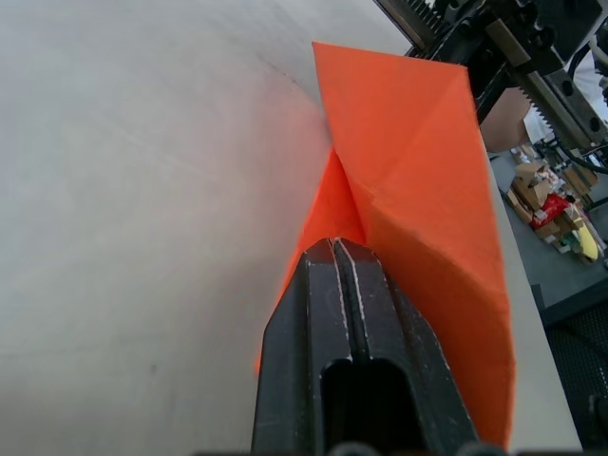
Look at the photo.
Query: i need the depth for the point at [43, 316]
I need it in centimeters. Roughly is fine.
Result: 7
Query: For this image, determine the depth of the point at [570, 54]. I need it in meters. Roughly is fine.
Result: 0.13
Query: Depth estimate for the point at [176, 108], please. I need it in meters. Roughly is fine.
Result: 0.12
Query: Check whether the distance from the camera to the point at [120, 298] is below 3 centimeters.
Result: Nope
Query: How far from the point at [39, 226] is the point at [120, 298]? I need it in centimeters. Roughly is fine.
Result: 2
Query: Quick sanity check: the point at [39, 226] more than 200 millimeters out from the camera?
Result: Nope
